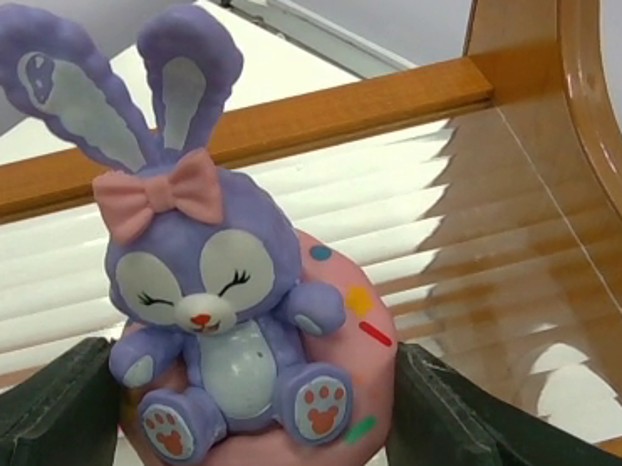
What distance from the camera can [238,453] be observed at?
0.408ft

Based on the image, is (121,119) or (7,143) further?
(7,143)

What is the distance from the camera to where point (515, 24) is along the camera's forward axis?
187 millimetres

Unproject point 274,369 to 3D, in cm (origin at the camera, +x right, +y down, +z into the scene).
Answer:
(-0.7, 2.5, 12.3)

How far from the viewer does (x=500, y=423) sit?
0.099 m

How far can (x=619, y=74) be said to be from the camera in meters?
0.385

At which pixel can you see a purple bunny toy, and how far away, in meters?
(217, 334), 0.122 meters

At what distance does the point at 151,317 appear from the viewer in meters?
0.120

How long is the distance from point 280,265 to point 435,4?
37.6cm

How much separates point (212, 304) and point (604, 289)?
10.7 centimetres

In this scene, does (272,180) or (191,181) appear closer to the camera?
(191,181)

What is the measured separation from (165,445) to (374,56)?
42.6cm

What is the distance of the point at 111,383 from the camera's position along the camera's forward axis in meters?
0.117

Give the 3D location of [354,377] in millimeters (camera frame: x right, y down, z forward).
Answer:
(8, 27, 123)

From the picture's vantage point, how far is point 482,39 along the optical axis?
8.16 inches

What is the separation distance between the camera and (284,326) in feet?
0.413

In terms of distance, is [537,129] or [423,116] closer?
[537,129]

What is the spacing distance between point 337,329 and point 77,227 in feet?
0.342
